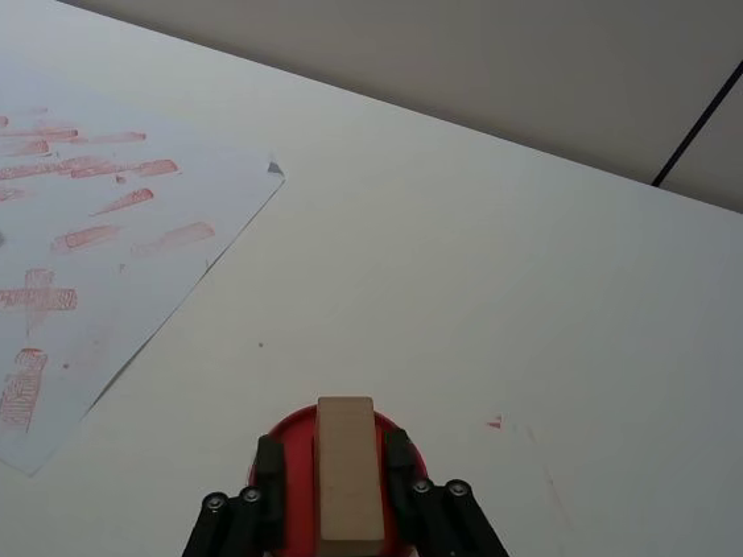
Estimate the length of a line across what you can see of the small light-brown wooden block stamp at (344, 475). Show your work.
Real size ~ 1.8 cm
Edge pixels: (319, 476), (379, 475)
Size in pixels = sqrt((379 - 319)**2 + (476 - 475)**2) = 60 px
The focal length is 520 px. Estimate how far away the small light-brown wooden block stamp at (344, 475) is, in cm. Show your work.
Depth = focal length * real size / size in pixels = 520 * 1.8 / 60 = 15.6 cm
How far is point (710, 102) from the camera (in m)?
0.290
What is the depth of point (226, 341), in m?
0.229
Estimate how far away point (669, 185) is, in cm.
33.0
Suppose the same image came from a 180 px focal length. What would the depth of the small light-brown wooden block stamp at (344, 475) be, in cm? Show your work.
Depth = focal length * real size / size in pixels = 180 * 1.8 / 60 = 5.4 cm
